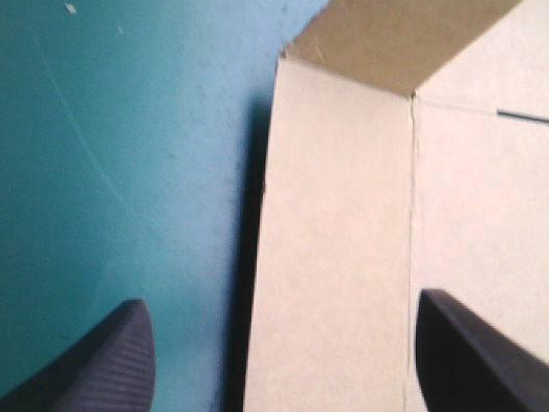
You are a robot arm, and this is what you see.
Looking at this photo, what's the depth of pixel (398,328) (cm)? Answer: 29.3 centimetres
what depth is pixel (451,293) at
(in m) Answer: 0.307 metres
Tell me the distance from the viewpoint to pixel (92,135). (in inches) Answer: 10.2 inches
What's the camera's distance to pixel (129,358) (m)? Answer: 0.102 metres
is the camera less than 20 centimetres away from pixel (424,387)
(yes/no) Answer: Yes
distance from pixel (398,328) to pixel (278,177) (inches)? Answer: 4.3 inches
